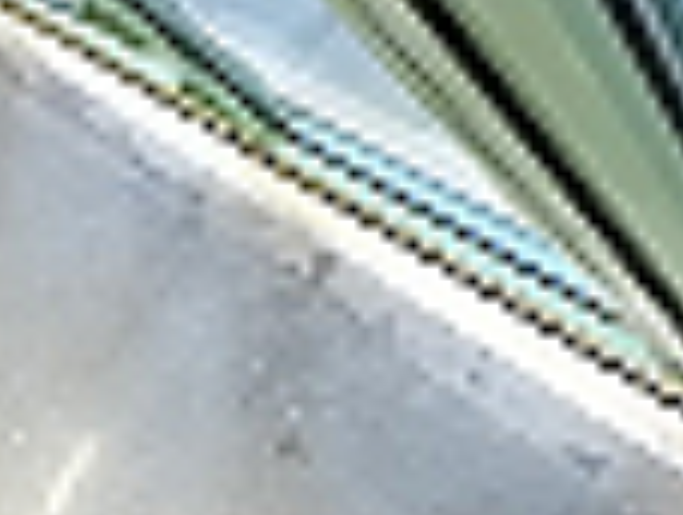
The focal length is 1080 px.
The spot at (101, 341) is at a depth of 1.805 m.
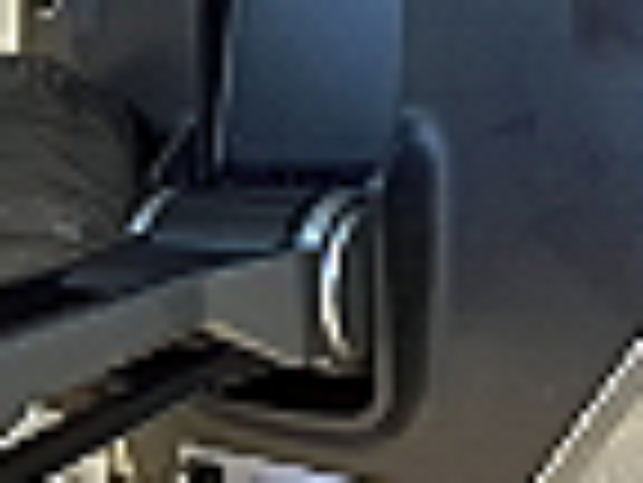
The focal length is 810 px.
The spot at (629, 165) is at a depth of 0.465 m.
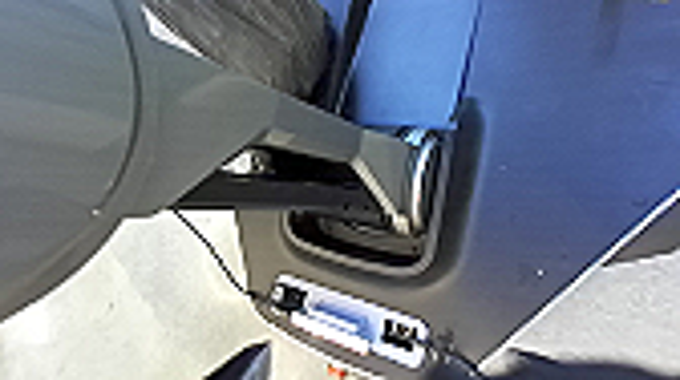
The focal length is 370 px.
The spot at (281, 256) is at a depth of 0.536 m.
